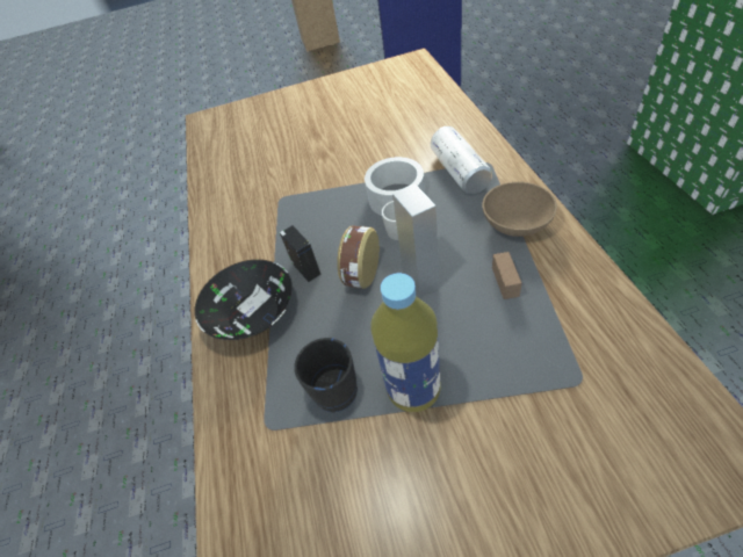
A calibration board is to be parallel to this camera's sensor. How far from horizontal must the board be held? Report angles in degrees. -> Approximately 40 degrees.
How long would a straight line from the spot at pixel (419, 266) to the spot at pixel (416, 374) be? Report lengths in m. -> Approximately 0.17 m.
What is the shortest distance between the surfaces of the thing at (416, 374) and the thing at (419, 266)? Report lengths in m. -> Approximately 0.10 m.
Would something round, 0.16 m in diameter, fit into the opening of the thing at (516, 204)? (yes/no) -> No.
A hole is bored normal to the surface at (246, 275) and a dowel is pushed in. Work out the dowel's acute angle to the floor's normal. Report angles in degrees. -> Approximately 49 degrees.
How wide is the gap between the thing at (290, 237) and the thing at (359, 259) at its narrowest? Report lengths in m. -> Approximately 0.05 m.
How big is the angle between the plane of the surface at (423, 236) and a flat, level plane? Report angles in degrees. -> Approximately 90 degrees.
